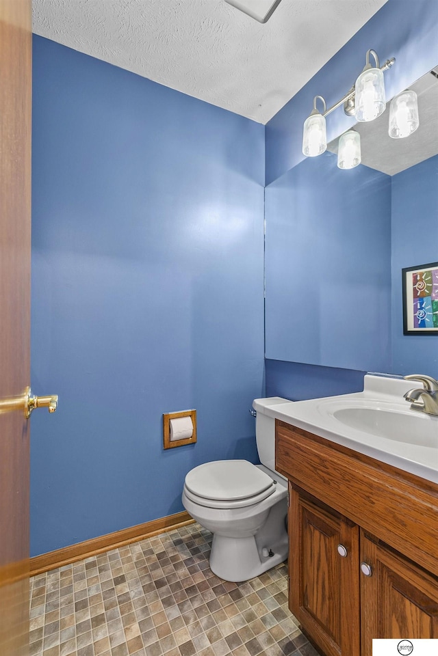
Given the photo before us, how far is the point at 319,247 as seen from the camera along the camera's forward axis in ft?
5.41

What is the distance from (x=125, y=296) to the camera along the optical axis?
1.60m

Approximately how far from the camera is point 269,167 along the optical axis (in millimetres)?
2020

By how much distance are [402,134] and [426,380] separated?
3.12ft

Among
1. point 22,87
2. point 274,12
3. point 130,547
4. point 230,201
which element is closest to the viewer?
point 22,87

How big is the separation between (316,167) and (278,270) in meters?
0.61

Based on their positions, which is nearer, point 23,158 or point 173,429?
point 23,158

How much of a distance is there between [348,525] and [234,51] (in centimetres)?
205

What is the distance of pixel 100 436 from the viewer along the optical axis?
1.54 m

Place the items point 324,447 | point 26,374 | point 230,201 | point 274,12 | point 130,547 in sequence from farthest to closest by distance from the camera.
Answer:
point 230,201
point 130,547
point 274,12
point 324,447
point 26,374

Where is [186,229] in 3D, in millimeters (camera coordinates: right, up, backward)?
(-190, 577, -1765)

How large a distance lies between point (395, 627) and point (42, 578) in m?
1.45

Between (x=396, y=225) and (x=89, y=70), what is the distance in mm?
1656

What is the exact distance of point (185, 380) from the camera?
176cm

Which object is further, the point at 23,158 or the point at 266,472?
the point at 266,472

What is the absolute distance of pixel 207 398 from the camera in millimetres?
1828

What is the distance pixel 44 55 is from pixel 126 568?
245 centimetres

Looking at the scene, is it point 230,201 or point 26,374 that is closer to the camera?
point 26,374

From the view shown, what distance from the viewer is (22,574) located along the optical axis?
64 cm

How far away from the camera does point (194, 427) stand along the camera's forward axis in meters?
1.77

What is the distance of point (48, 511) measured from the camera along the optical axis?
1423mm

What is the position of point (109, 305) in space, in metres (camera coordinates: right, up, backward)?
(-0.56, 0.12, -1.56)

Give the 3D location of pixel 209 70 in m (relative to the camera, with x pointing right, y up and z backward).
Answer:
(-0.05, 1.37, -1.60)
